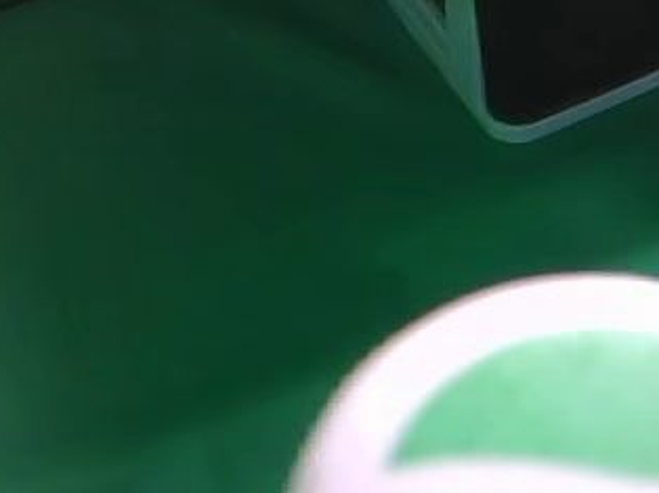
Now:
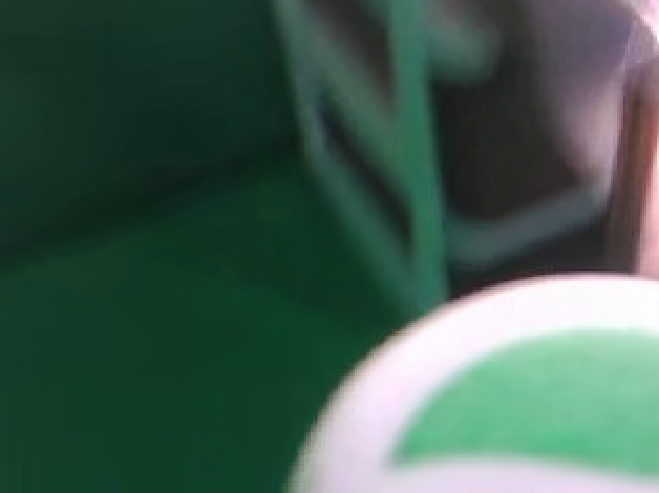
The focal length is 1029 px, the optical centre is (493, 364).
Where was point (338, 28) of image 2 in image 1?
out of view
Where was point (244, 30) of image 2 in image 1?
out of view
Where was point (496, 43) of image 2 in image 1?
out of view
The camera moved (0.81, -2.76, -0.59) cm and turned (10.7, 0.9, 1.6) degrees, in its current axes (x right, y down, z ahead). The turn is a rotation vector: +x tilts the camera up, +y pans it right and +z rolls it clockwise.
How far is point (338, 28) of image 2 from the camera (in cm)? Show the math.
Match in image 1: out of view, so can't triangulate
Estimated depth ≈ 52.2 cm
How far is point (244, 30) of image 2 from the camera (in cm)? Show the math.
Match in image 1: out of view, so can't triangulate
Estimated depth ≈ 62.0 cm
